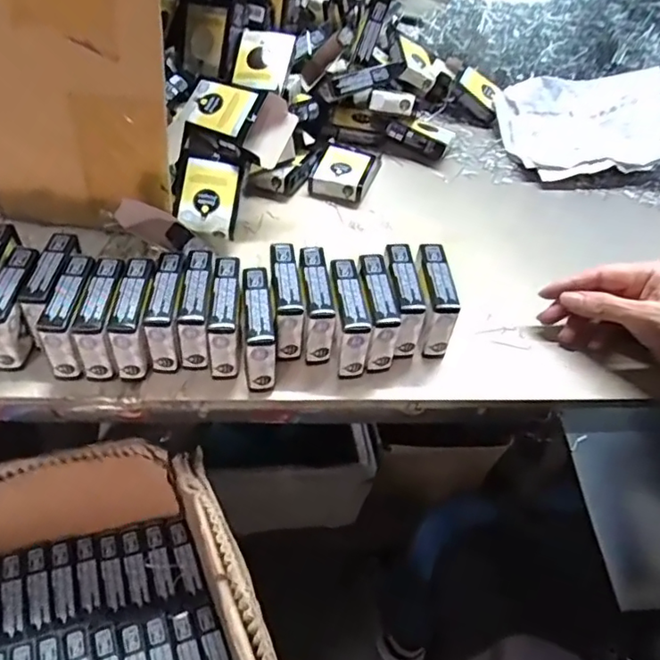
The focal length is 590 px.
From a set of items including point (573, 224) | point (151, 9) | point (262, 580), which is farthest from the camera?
point (262, 580)

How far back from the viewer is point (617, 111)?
68.8 centimetres

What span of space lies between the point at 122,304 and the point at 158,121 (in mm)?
141

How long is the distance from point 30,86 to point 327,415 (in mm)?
326

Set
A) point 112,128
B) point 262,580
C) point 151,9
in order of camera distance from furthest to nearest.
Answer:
1. point 262,580
2. point 112,128
3. point 151,9

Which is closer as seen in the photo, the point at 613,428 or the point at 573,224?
the point at 613,428

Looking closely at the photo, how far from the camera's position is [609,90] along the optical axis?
0.70 metres

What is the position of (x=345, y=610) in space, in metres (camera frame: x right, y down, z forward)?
(0.022, 0.457, 0.976)

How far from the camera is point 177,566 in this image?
48.9 cm

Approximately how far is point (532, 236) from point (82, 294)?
1.501ft

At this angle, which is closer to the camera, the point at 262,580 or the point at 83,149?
the point at 83,149

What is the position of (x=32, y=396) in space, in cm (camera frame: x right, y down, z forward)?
(-20.7, 4.6, 39.2)

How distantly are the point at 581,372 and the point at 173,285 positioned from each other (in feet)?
1.04

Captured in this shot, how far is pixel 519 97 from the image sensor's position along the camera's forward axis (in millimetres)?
677

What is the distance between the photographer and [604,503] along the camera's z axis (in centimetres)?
59.9

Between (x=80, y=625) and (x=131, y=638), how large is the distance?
0.136 feet

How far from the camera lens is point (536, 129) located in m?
0.68

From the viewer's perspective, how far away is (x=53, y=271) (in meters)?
0.40

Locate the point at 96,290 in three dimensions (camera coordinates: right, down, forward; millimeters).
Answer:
(-162, -28, 392)

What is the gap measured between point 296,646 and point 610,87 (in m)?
0.91

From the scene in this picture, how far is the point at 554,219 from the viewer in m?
0.63

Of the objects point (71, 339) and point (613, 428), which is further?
point (613, 428)

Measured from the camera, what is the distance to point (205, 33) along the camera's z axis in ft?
1.77
